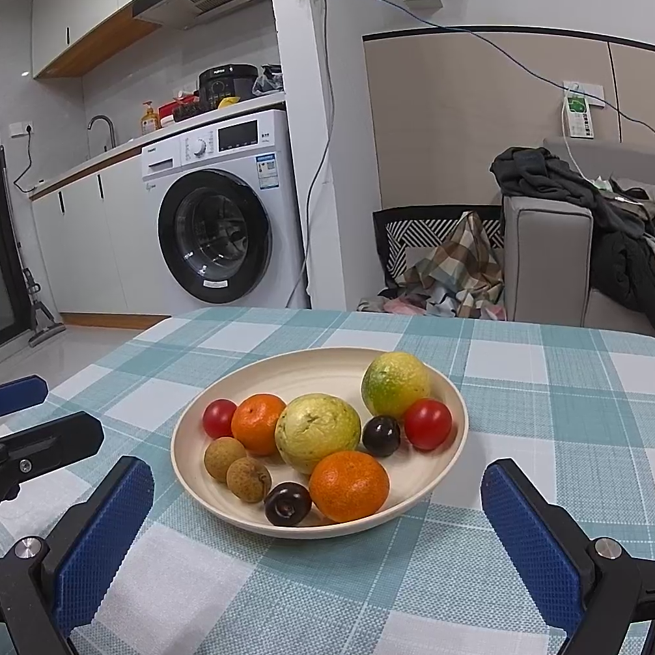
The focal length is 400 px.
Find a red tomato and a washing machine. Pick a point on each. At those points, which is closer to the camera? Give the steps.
Red tomato: at (427, 420), depth ≈ 23.9 cm
Washing machine: at (235, 267), depth ≈ 136.1 cm
Comparison: 23.9 < 136.1
Answer: red tomato
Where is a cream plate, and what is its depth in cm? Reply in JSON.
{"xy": [333, 370], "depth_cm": 34.4}
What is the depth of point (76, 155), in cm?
200.7
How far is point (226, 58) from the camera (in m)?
1.53
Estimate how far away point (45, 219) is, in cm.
183.8
